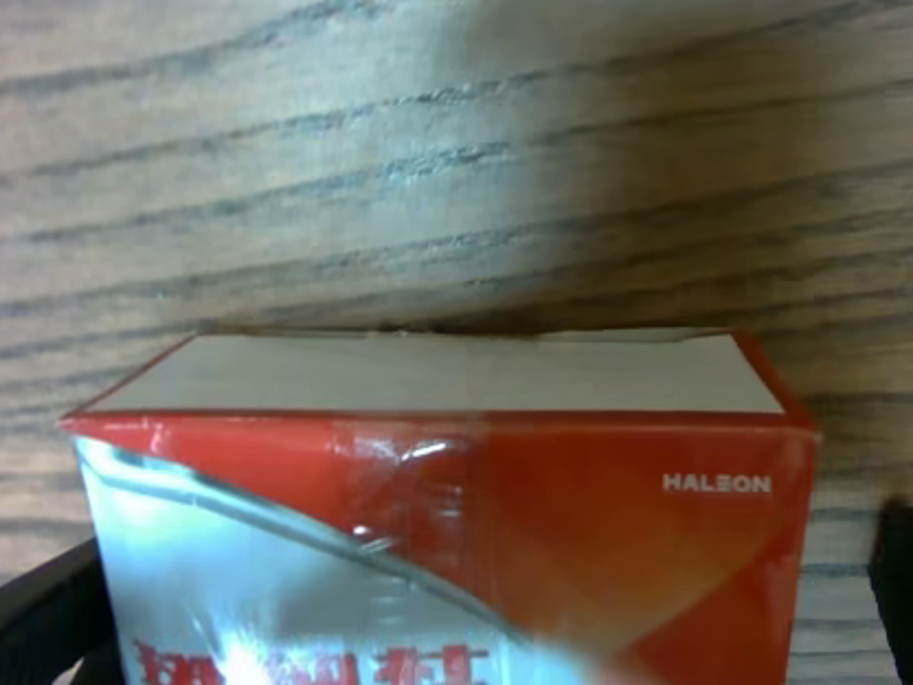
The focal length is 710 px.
left-right and up-down from the gripper axis to the box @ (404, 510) (cm; positive means right and up): [-1.1, 2.5]
